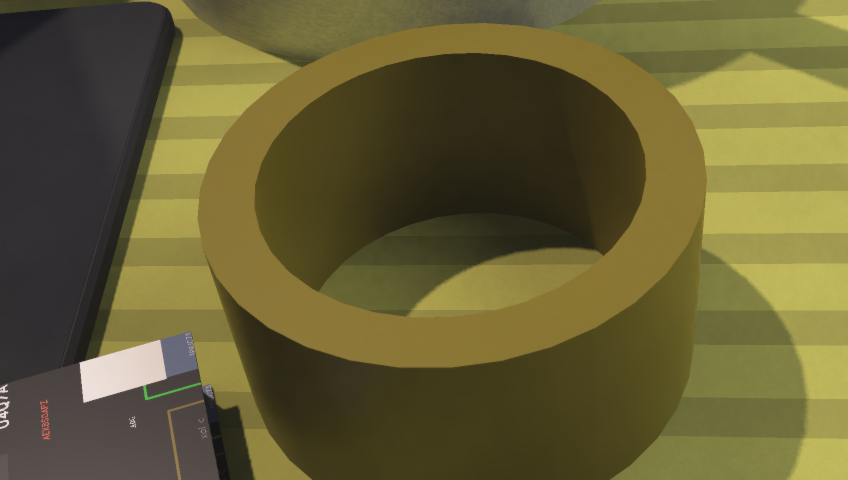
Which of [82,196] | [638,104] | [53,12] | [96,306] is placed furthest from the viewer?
[53,12]

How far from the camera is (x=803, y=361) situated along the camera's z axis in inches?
9.79

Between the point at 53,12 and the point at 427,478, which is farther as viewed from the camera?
the point at 53,12

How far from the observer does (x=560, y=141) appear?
0.264m

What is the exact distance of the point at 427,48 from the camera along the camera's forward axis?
260 millimetres

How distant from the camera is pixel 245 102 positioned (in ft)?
1.093

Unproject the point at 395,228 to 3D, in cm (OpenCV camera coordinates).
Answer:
(-0.7, -0.3, 28.9)

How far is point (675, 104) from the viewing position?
9.35 inches

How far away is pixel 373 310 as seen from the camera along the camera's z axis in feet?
0.893

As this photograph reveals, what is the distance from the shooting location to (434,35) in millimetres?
263

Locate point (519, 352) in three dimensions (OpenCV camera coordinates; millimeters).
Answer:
(16, 19, 197)

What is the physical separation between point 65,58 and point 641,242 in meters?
0.201

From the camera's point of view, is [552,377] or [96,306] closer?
[552,377]

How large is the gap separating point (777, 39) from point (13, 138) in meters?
0.209

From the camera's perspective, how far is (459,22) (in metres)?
0.330

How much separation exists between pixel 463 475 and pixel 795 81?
0.157 m

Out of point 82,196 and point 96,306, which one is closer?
point 96,306

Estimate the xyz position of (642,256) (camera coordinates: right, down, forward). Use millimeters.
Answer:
(38, 3, 209)

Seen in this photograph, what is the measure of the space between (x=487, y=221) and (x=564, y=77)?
0.050 m

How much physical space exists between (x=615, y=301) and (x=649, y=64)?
0.457 feet

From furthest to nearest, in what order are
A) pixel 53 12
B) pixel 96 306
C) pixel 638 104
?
pixel 53 12 > pixel 96 306 > pixel 638 104

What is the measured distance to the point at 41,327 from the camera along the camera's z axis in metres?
0.268

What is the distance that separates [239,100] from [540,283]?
0.111 m
